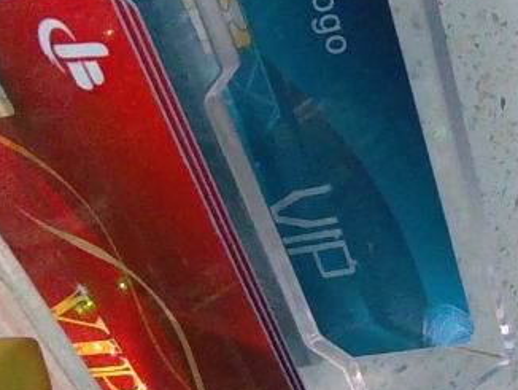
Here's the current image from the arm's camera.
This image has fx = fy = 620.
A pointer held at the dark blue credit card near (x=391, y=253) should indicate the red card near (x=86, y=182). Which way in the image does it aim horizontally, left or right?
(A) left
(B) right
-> A
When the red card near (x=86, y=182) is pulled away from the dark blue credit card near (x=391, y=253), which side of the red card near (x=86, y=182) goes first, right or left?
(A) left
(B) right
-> A
